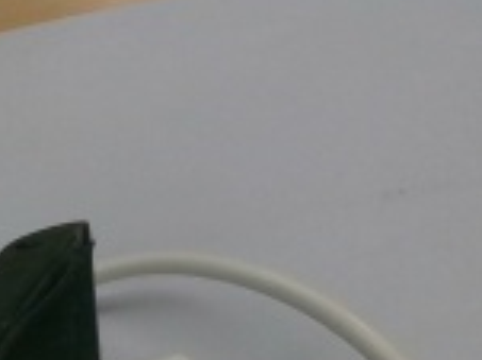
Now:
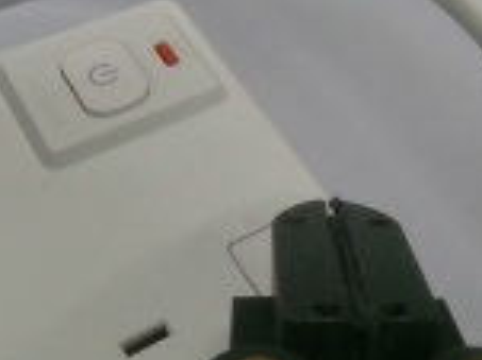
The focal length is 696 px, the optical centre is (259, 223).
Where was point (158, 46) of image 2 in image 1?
out of view
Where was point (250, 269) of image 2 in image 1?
out of view
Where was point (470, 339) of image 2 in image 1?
out of view
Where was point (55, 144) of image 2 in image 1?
out of view
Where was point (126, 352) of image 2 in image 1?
out of view
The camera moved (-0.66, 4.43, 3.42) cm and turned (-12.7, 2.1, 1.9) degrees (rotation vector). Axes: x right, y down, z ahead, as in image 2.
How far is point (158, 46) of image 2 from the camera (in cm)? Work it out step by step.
Same point in image 1: out of view, so can't triangulate
Estimated depth ≈ 14.1 cm
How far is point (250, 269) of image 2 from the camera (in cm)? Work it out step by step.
Same point in image 1: out of view, so can't triangulate
Estimated depth ≈ 11.8 cm
